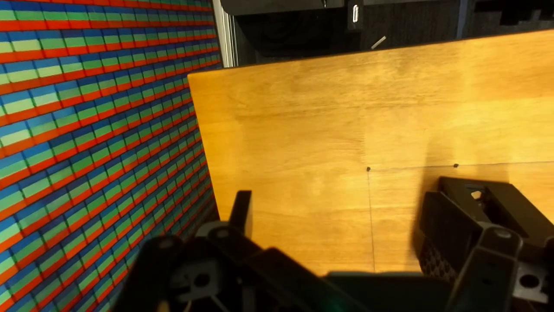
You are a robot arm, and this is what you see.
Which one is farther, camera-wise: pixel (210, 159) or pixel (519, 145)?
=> pixel (210, 159)
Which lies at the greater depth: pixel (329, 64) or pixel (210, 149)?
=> pixel (210, 149)
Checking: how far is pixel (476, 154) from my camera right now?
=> ~374 mm
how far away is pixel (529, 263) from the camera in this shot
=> ~110 mm
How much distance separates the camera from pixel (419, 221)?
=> ~418 mm
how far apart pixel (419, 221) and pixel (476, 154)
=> ~109 mm
